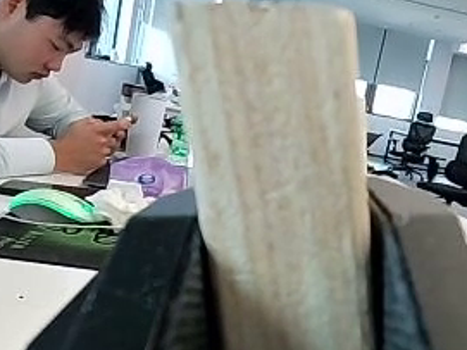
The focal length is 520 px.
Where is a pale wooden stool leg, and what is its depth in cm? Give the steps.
Position in the image: (264, 90)
Opposite edges: (214, 276), (367, 261)
Size in pixels = sqrt((367 - 214)**2 + (276 - 261)**2) = 154 px
Actual size ~ 2.1 cm
Depth = focal length * actual size / size in pixels = 520 * 2.1 / 154 = 7.1 cm
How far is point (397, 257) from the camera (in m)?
0.07
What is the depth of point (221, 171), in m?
0.07
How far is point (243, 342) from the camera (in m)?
0.07
